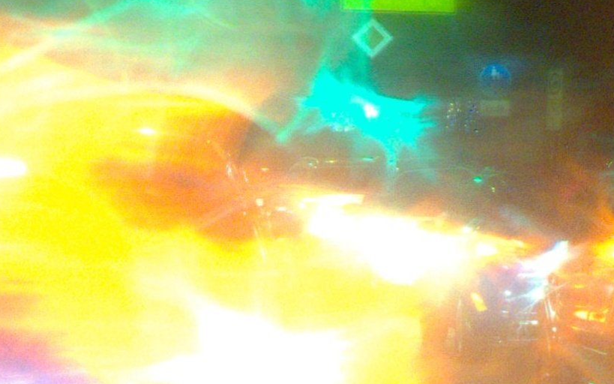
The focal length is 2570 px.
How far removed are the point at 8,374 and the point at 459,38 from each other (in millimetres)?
44684

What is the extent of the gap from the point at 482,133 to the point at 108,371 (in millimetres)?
40690

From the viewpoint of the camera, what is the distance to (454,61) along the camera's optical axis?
50.0m

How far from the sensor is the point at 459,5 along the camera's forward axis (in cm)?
4997

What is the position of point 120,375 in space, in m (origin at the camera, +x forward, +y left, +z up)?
(5.61, 0.41, -0.40)

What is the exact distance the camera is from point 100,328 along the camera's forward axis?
18.4 ft

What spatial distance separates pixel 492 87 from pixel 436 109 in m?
1.15

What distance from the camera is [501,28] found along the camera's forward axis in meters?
46.1

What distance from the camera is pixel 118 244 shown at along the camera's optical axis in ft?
18.5

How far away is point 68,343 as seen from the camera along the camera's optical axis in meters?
5.63

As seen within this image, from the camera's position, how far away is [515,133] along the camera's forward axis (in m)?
46.2

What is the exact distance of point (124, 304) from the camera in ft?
18.4

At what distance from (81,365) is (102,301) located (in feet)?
0.49

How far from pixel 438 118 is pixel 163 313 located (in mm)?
44493

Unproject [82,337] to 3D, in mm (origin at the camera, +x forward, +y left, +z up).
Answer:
(5595, 492, -316)

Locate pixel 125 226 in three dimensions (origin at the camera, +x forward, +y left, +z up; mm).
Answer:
(5711, 405, -77)

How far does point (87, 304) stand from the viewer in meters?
5.61
